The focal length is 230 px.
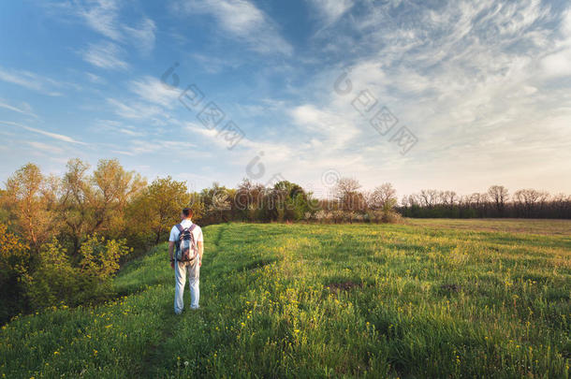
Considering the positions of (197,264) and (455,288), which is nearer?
(455,288)

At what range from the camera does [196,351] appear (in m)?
4.16

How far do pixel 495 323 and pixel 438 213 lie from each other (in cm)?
8741

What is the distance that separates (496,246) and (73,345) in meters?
17.4

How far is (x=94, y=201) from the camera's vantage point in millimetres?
34812

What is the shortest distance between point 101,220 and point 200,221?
1800 centimetres

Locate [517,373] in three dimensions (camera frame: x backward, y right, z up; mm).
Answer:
(-2736, 2700, -2149)

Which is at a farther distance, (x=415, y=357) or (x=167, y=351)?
(x=167, y=351)

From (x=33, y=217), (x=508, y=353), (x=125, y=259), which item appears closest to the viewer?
(x=508, y=353)

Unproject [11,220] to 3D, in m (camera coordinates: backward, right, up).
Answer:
(-26.34, -30.73, -3.47)

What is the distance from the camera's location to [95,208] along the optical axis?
34.8 m

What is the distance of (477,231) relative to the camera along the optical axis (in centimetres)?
2148

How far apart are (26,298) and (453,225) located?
53.6 m

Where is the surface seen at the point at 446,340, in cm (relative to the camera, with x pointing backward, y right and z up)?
(-354, 243, -227)

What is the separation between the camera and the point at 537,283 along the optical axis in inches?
251

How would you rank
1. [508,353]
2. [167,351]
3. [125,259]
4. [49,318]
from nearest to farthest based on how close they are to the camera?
[508,353]
[167,351]
[49,318]
[125,259]

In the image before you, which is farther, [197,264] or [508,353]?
[197,264]

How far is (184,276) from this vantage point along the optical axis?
7238 millimetres

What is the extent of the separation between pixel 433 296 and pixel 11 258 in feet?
110

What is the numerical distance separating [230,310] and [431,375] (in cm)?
412

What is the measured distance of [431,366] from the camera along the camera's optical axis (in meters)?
3.12

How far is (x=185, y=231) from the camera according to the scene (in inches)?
278

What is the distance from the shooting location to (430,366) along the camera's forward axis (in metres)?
3.14
